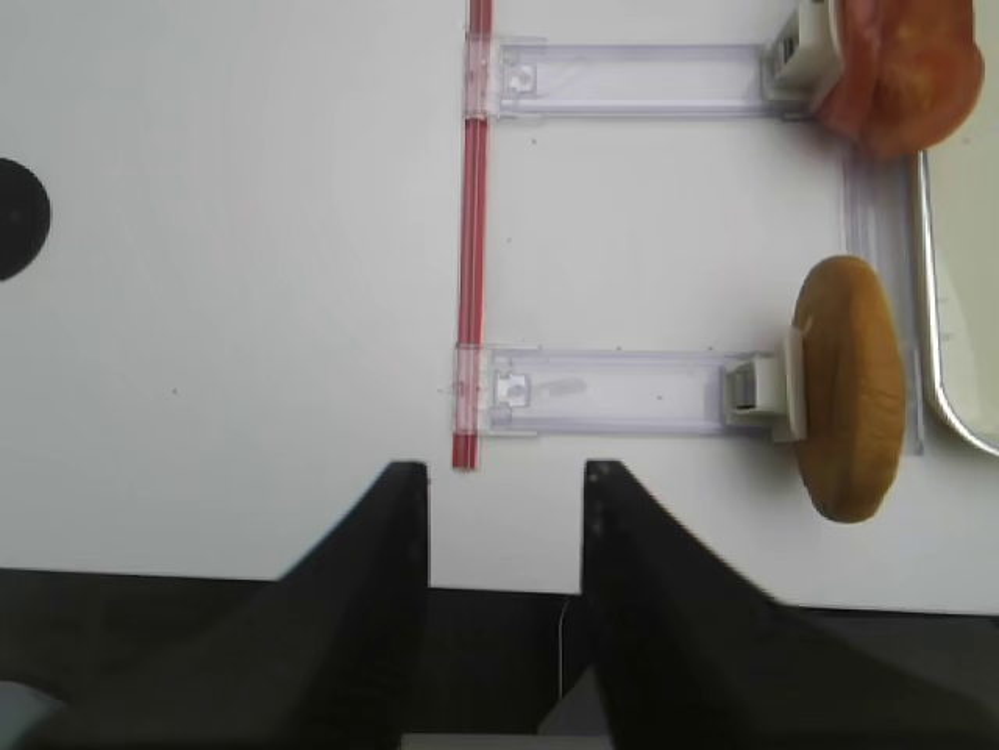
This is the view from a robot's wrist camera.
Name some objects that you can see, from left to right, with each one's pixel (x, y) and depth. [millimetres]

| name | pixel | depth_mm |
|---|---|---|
| black round disc | [25, 208] | 352 |
| red strip | [465, 447] | 324 |
| clear plastic rail | [501, 391] | 328 |
| clear plastic rail | [506, 78] | 350 |
| white plastic block | [767, 389] | 280 |
| white plastic block | [804, 63] | 310 |
| red tomato slice | [846, 110] | 303 |
| brown bread bun | [856, 396] | 233 |
| red tomato slice | [932, 67] | 291 |
| beige tray | [957, 182] | 333 |

